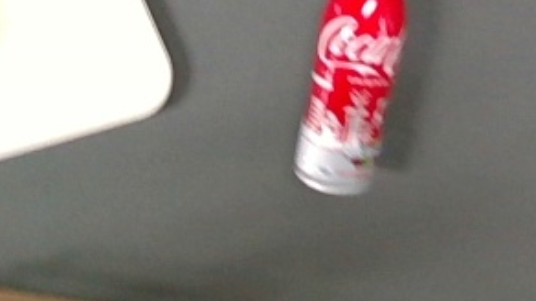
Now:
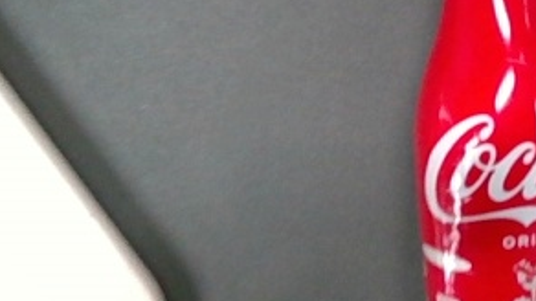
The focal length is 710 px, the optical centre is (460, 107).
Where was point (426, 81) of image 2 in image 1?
out of view
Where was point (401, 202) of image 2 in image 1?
[308, 49]
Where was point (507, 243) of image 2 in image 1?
[350, 79]
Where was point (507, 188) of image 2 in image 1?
[356, 55]
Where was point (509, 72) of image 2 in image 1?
[370, 1]
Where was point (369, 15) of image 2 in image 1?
out of view
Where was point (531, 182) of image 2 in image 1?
[368, 55]
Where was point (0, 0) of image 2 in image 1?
out of view
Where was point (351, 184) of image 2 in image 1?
[286, 34]
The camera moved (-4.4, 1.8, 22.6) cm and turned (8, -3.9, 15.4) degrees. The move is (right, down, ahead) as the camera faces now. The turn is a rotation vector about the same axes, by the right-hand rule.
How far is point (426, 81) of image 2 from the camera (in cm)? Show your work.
Match in image 1: out of view, so can't triangulate
Estimated depth ≈ 20.9 cm
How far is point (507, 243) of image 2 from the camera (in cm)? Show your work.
Match in image 1: (350, 79)
Lens distortion: small
With the camera's turn undone = (350, 79) rotated by (-8, 3.9, -15.4) degrees = (408, 201)
Disparity in x = 408 − 507 = -99 px
Pixels from centre = 408 − 460 = -52 px
Depth = (focal length × move right − pixels from centre × move ahead) / disparity = (710 × (-4.4) − (-52) × 22.6) / (-99) = (-3124 − (-1175.2)) / (-99) = -1948.8 / (-99) = 19.7 cm
